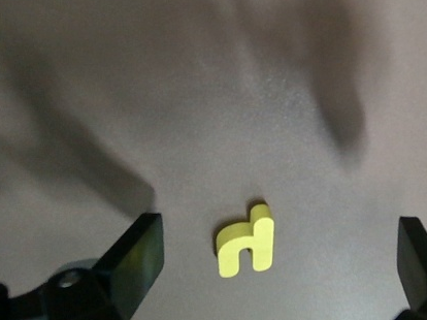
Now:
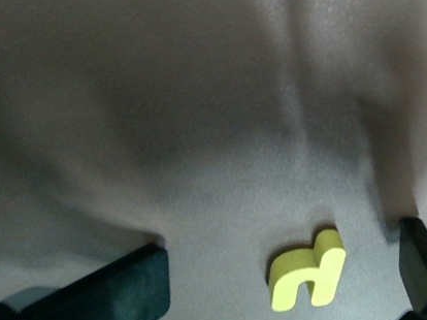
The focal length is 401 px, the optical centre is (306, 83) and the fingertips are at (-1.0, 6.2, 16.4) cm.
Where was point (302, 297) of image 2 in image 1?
[244, 263]
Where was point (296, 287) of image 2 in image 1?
[237, 254]
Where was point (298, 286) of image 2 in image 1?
[239, 253]
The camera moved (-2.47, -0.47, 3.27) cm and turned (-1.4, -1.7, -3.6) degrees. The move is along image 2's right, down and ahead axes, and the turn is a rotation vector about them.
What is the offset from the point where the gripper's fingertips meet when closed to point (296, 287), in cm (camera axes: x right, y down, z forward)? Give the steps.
Same point in image 1: (237, 254)
Lens distortion: small
With the camera's turn undone = (237, 254) rotated by (1.4, 1.7, 3.6) degrees = (240, 238)
Disparity in x = 240 − 296 = -56 px
Pixels from centre = 240 − 306 = -66 px
Depth = (focal length × move right − pixels from centre × move ahead) / disparity = (401 × (-2.47) − (-66) × 3.27) / (-56) = (-990.47 − (-215.82)) / (-56) = -774.65 / (-56) = 13.8 cm
Right of the camera = (x − centre x) × depth / focal length = (296 − 306) × 13.8 / 401 = -0.3 cm
Down from the camera = (y − centre y) × depth / focal length = (287 − 83) × 13.8 / 401 = 7.0 cm
Offset = (right, down, depth) − fingertips = (-0.3, 7.0, 13.8) − (-1.0, 6.2, 16.4) = (0.7, 0.8, -2.6) cm
Between the fingers? maybe
